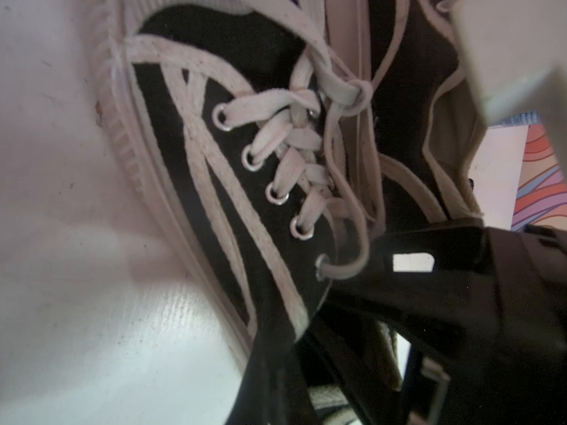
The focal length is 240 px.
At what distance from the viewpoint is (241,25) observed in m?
0.076

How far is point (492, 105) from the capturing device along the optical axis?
0.069 meters

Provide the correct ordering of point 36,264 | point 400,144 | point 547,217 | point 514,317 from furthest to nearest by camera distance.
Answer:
point 547,217
point 400,144
point 36,264
point 514,317

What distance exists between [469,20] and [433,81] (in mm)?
49

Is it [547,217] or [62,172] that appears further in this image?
[547,217]

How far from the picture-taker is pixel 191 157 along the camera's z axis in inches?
2.96

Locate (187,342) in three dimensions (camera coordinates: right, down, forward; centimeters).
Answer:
(-5.1, 6.5, 12.4)

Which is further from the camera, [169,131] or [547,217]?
[547,217]

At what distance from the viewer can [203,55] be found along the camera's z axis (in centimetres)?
7.0

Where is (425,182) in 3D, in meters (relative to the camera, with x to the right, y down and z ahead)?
(0.068, -0.013, 0.120)

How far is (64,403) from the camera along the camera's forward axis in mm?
92

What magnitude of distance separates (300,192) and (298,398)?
0.059 metres

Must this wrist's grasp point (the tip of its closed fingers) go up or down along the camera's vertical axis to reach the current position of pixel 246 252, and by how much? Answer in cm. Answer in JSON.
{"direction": "up", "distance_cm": 3.6}

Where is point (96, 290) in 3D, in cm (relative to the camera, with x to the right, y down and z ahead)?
(-7.9, 3.1, 9.5)

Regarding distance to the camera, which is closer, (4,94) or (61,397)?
(4,94)

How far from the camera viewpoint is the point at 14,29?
0.070m

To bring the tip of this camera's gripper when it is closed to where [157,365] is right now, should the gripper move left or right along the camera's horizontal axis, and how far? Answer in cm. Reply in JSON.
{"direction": "left", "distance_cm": 5.6}

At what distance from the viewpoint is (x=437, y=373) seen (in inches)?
3.03

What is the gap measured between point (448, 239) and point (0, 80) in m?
0.182

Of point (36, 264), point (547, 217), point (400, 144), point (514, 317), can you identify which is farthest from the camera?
point (547, 217)

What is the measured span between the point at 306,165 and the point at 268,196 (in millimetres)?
19

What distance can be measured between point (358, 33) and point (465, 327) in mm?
135

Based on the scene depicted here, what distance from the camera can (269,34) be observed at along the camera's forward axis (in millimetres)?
80

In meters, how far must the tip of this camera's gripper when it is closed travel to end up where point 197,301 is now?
0.049

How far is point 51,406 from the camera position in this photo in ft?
0.294

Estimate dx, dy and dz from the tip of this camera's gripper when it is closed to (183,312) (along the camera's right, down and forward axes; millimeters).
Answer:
(-46, -1, 24)

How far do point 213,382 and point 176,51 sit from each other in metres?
0.153
